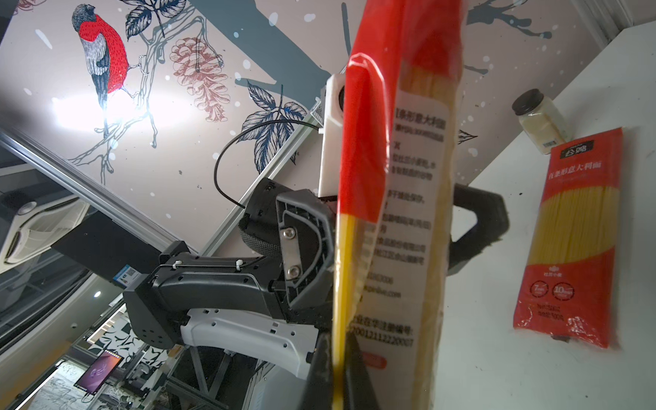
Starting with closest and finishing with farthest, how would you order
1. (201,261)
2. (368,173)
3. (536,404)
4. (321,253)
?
(368,173) → (321,253) → (536,404) → (201,261)

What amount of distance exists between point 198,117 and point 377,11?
614 mm

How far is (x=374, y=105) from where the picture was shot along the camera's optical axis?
3.34 inches

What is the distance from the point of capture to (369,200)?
8.3cm

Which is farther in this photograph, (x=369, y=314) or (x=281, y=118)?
(x=281, y=118)

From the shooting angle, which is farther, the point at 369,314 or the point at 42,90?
the point at 42,90

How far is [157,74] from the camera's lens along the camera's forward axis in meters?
0.568

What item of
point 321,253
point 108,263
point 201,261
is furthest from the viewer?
point 108,263

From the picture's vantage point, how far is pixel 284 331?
0.379 metres

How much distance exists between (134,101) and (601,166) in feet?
2.829

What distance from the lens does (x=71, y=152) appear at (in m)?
0.621

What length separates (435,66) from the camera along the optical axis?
0.279 ft

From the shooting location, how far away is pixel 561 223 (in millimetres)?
319

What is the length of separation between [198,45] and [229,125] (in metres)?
0.162

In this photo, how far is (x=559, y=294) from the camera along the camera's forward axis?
10.90 inches

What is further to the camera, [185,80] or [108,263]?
[108,263]

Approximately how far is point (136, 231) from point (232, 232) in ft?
0.779

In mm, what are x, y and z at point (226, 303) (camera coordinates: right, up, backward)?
(-125, -114, -318)

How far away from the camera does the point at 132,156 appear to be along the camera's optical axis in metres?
0.624

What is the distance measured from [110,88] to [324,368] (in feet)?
2.470

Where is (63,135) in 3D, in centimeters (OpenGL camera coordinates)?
(-61.3, 15.3, -60.8)

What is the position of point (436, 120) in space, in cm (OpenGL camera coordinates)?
(3.8, 2.7, -8.5)

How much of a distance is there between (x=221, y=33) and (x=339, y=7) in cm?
25.4
